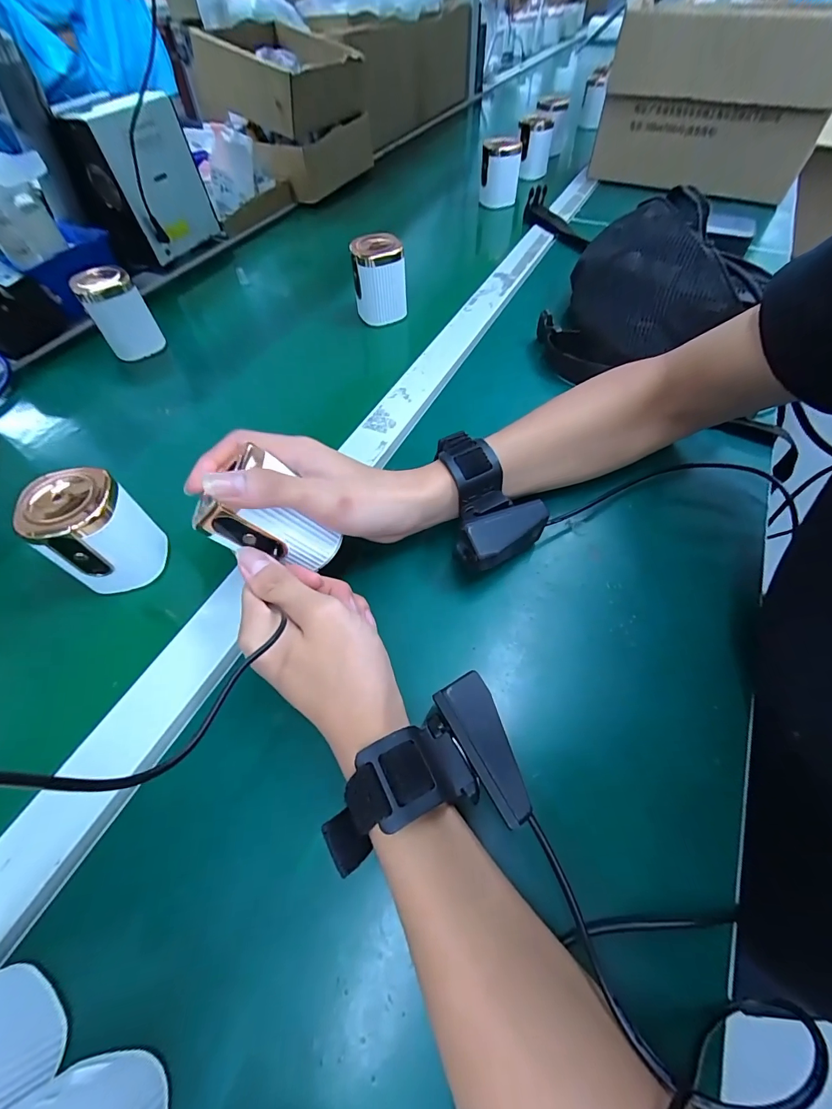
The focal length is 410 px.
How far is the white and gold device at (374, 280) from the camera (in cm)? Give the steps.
Endpoints: (374, 233), (385, 326)
True size ≈ 10.8 cm
Size in the image = √((385 − 374)² + (326 − 233)²) = 94 px
Distance from the camera = focal length × true size / size in the image = 410 × 10.8 / 94 = 47.1 cm
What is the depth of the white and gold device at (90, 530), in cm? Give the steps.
Endpoints: (37, 478), (146, 587)
True size ≈ 10.4 cm
Size in the image = √((146 − 37)² + (587 − 478)²) = 154 px
Distance from the camera = focal length × true size / size in the image = 410 × 10.4 / 154 = 27.7 cm
